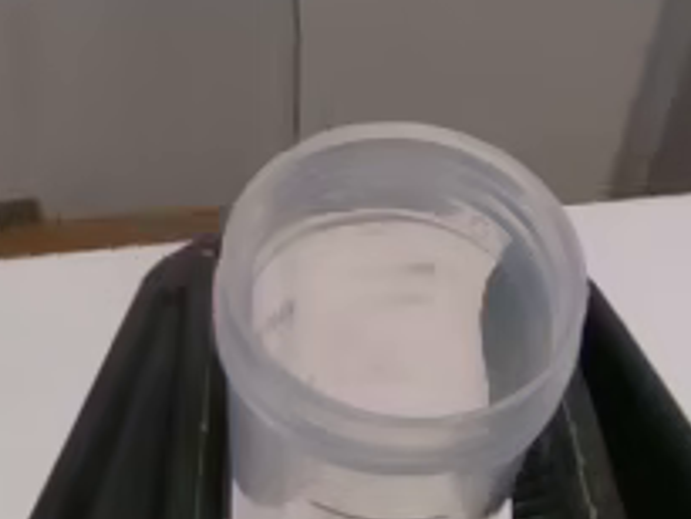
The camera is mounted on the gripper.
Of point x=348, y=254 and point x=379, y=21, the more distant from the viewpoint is point x=379, y=21.
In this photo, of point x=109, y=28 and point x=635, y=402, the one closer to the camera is point x=635, y=402.
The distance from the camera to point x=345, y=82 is 125 centimeters.
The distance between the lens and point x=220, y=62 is 125 centimeters.
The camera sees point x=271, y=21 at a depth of 121 centimeters.
